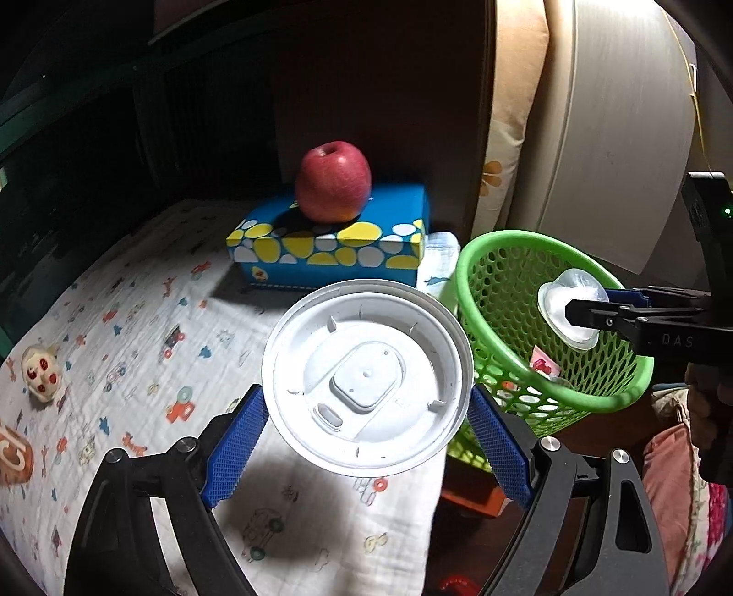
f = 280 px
**Question:** Judging from the image, how far is the red apple @ (333,181) from the surface at (287,345)? No need to be exact.
**Answer:** 18 cm

**Question:** In this picture, how far from the camera is the round white plastic lid @ (367,376)? No need to be exact.
**Answer:** 13 cm

**Question:** Distance from camera to the red apple @ (333,181): does it exceed 59 cm? (yes/no)
**Answer:** No

**Question:** Which lies at the greater depth: the surface at (258,236) or the surface at (496,502)?
**Answer:** The surface at (496,502)

**Question:** For my depth test, please say which of the surface at (269,506) and the surface at (287,345) is the farther object.
**Answer:** The surface at (269,506)

**Question:** Can you tell how far the surface at (429,429) is from the camera? No need to be exact.
**Answer:** 11 cm

**Question:** Now find how far the surface at (429,429) is from the round white plastic lid @ (367,376). No need to be exact.
**Answer:** 4 cm

